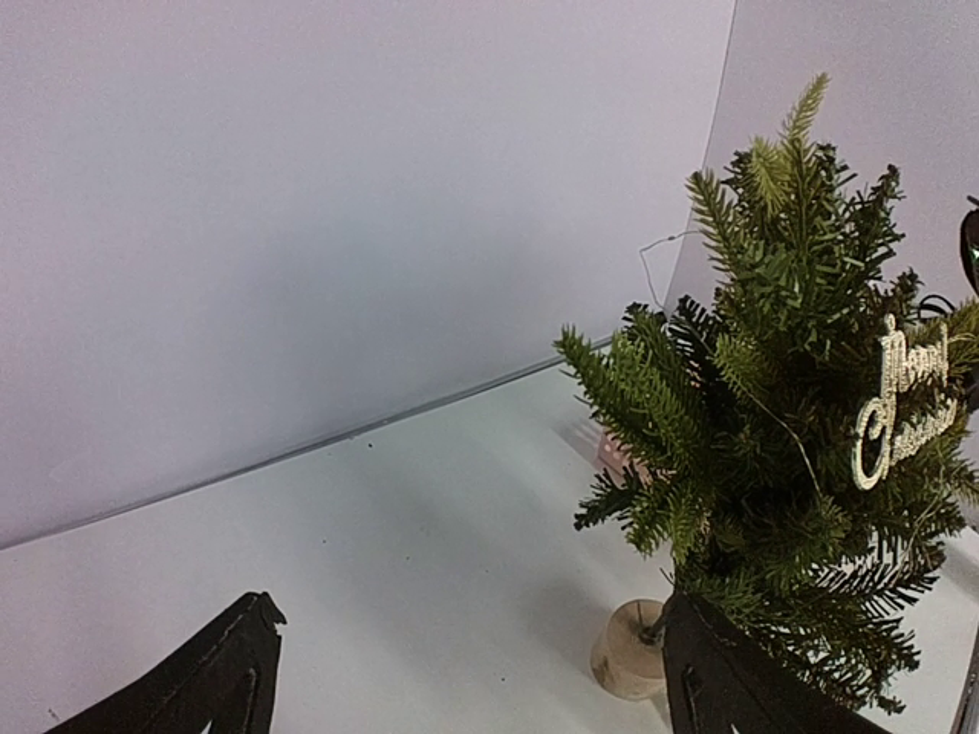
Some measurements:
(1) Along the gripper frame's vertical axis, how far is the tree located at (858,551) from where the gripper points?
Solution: down by 0.058 m
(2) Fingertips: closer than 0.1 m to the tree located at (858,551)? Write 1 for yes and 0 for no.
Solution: 0
